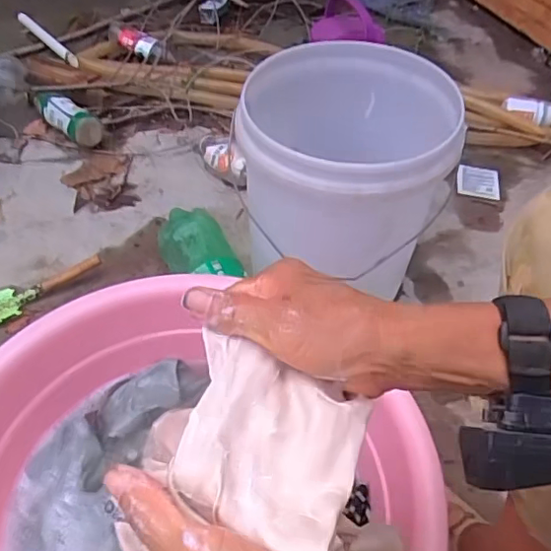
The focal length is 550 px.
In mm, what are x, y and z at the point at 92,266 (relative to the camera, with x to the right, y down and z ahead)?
(-299, -14, 884)

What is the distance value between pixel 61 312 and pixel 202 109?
0.719 meters

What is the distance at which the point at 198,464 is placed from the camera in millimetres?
274

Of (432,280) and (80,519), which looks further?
(432,280)

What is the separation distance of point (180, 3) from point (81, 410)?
1308 mm

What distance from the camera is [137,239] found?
97.3cm

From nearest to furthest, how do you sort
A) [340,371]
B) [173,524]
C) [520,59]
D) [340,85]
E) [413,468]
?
[173,524] → [340,371] → [413,468] → [340,85] → [520,59]

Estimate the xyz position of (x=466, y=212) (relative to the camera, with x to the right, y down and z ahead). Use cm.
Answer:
(35.6, -11.7, 105.0)

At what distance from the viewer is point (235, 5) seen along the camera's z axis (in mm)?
1516

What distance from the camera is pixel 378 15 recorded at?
1610 millimetres

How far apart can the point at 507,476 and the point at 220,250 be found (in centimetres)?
63.7

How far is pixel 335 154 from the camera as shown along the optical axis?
0.886 meters

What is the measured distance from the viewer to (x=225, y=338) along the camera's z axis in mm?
315

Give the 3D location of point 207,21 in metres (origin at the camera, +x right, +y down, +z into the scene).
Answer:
(-0.184, -0.683, 1.494)

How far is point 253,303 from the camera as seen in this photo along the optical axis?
1.021 feet

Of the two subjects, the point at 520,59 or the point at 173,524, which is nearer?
the point at 173,524

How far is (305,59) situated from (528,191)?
1.828 ft

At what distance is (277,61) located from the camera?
2.517 ft

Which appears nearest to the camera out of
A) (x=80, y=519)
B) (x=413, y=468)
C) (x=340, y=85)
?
(x=413, y=468)

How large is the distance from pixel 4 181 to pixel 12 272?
0.241 m

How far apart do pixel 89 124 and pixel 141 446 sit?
2.277 feet

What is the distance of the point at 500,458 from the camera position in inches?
10.47

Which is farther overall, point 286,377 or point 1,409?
point 1,409
